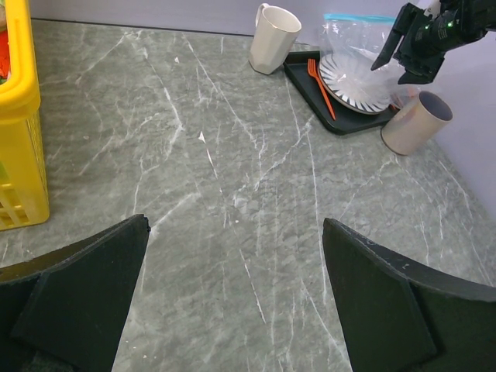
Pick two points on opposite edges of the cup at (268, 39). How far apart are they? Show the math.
True size ~ 7.6 cm
Edges: (254, 35), (291, 46)
Apparent size = sqrt((291 - 254)**2 + (46 - 35)**2) = 39 px
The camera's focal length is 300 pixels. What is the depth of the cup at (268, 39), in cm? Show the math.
Distance from the camera = focal length * true size / apparent size = 300 * 7.6 / 39 = 58.5 cm
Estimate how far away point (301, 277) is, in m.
0.446
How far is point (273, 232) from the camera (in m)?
0.470
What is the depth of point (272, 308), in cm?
40.9
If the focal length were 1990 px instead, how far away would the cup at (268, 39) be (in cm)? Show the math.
Distance from the camera = focal length * true size / apparent size = 1990 * 7.6 / 39 = 387.8 cm
